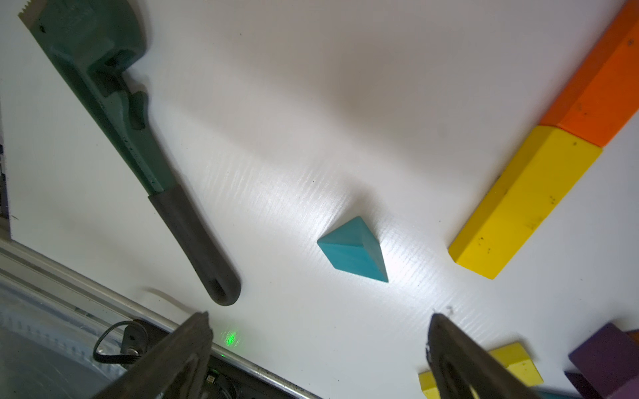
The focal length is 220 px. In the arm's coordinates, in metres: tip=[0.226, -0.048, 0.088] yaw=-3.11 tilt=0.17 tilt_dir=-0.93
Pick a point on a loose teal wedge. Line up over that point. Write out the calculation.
Loose teal wedge: pixel (352, 250)
Spot straight below the gripper: (328, 240)
Error right in the image ≈ 0.016 m
Error up in the image ≈ 0.003 m
Image right, in the arm's axes = (cos(yaw), sin(yaw)) = (cos(-3.11), sin(-3.11)) = (-1.000, -0.032)
Image up, in the arm's axes = (-sin(yaw), cos(yaw)) = (0.032, -1.000)
Move = error right * image right + error up * image up = 0.016 * (-1.000, -0.032) + 0.003 * (0.032, -1.000) = (-0.016, -0.004) m
Goal = tip + move = (0.226, -0.048) + (-0.016, -0.004) = (0.210, -0.052) m
Length of the move = sqrt((-0.016)^2 + (-0.004)^2) = 0.016 m
Lined up already (within 0.02 m)? 0.016 < 0.02, so yes
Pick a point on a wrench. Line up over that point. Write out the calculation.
Wrench: pixel (138, 138)
Spot straight below the gripper: (328, 240)
Error right in the image ≈ -0.130 m
Error up in the image ≈ 0.066 m
Image right, in the arm's axes = (cos(yaw), sin(yaw)) = (cos(-3.11), sin(-3.11)) = (-1.000, -0.032)
Image up, in the arm's axes = (-sin(yaw), cos(yaw)) = (0.032, -1.000)
Move = error right * image right + error up * image up = -0.130 * (-1.000, -0.032) + 0.066 * (0.032, -1.000) = (0.132, -0.062) m
Goal = tip + move = (0.226, -0.048) + (0.132, -0.062) = (0.358, -0.110) m
Length of the move = sqrt(0.132^2 + (-0.062)^2) = 0.146 m
Lined up already (within 0.02 m)? 0.146 >= 0.02, so no
